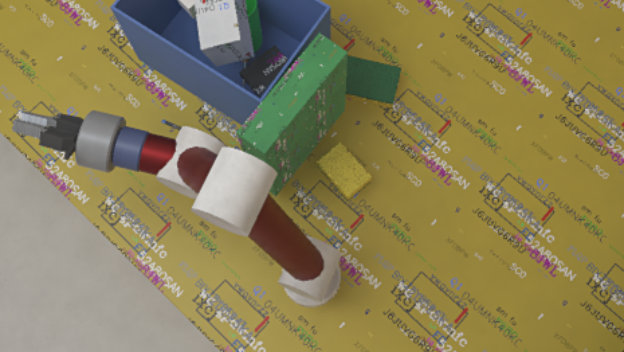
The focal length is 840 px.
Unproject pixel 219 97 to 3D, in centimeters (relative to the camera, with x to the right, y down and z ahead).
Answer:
(-16.0, -13.6, 146.2)

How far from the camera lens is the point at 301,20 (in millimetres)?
1486

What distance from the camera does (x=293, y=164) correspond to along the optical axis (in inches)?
57.74

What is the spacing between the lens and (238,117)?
151.0cm

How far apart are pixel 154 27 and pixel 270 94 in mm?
390

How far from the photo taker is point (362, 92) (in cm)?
153.1

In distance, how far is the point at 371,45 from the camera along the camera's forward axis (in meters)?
1.585

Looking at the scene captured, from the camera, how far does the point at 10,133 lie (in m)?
1.554

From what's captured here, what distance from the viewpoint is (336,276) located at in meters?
1.439

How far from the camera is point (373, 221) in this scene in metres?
1.498

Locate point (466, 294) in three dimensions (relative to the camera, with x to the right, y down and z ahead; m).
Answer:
(0.266, 0.204, 1.461)

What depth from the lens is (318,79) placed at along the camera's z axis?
128.0cm

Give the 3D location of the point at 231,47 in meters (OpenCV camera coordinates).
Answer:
(-0.132, -0.210, 1.377)
